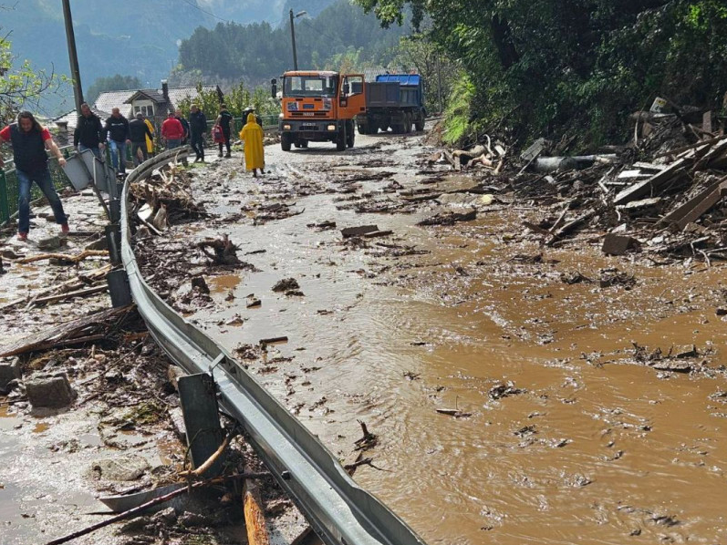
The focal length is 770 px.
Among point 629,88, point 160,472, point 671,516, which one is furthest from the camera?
point 629,88

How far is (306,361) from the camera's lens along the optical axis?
7067 millimetres

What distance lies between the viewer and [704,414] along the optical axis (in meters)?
5.18

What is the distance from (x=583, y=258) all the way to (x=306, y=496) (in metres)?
8.38

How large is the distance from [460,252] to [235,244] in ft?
13.2

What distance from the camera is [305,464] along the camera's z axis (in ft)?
9.51

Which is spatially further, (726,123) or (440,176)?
(440,176)

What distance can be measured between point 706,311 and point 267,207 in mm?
10999

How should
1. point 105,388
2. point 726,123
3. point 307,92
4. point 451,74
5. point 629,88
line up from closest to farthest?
point 105,388
point 726,123
point 629,88
point 307,92
point 451,74

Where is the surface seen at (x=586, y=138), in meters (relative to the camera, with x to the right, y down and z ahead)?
(5.63, -3.38, 19.42)

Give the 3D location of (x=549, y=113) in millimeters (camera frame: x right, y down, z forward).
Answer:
(5215, -4460, 21573)

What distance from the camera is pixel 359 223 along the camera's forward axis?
1438 cm

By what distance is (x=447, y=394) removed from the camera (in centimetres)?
595

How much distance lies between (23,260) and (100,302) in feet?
10.9

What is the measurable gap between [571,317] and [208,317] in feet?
13.2

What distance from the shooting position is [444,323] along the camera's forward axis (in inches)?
309

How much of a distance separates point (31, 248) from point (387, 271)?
639 centimetres

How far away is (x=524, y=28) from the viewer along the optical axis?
21.5 meters

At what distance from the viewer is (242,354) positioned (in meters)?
7.41

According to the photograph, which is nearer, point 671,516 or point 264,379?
point 671,516

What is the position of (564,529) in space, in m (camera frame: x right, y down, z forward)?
(1.03, 1.32, 3.92)

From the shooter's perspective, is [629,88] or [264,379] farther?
[629,88]

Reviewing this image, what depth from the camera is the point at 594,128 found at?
61.9 feet
